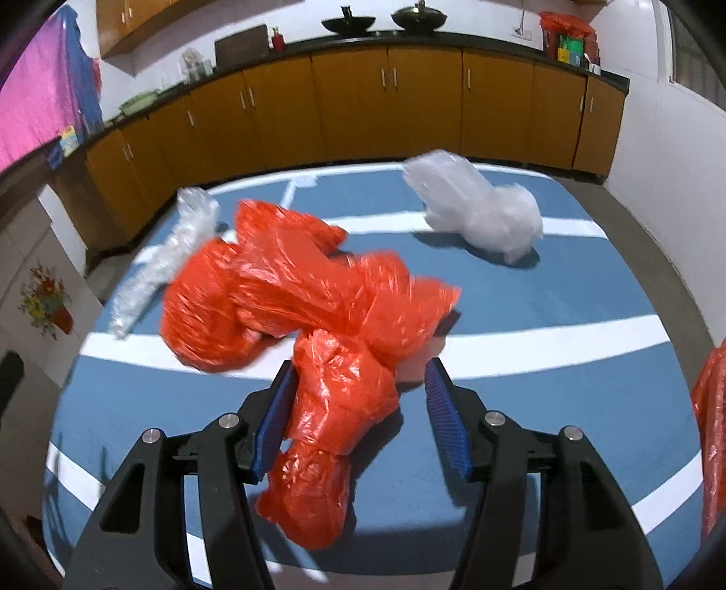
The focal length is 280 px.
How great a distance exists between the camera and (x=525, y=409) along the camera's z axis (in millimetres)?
124

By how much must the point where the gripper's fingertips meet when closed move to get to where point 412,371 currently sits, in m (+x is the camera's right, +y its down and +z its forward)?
(0.026, 0.006, 0.019)

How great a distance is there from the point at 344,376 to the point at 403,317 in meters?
0.041

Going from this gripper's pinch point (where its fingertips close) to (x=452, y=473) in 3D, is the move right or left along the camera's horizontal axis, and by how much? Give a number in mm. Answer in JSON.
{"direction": "right", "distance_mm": 41}

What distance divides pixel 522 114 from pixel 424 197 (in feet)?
5.086

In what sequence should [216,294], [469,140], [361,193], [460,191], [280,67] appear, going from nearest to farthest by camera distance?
[216,294] → [460,191] → [361,193] → [280,67] → [469,140]

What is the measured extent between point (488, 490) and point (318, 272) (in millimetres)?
116

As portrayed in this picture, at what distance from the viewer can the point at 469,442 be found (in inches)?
2.60

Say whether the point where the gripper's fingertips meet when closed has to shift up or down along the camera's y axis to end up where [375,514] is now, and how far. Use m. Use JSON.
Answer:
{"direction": "down", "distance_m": 0.063}

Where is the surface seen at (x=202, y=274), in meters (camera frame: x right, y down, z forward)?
(-0.098, -0.013, 0.151)

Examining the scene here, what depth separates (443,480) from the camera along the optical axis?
0.106 m

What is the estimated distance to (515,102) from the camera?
1.072 metres

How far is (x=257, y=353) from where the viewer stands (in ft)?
0.539

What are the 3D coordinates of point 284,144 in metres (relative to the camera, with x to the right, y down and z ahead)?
(-0.443, -0.845, 1.367)

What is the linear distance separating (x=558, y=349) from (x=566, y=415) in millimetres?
45

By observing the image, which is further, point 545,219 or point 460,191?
point 545,219

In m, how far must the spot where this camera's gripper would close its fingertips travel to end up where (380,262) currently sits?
0.056

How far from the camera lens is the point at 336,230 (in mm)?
191

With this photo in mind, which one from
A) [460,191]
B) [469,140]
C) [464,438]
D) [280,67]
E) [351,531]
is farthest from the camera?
[469,140]

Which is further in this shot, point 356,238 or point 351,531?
point 356,238

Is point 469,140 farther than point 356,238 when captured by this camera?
Yes

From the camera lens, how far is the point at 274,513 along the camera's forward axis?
7.7cm

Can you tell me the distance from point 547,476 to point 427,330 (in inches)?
3.40

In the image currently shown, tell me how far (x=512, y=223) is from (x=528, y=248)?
29 millimetres

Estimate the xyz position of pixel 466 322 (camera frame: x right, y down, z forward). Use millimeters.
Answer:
(64, 17, 166)

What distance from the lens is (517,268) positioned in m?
0.193

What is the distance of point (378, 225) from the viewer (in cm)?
24.2
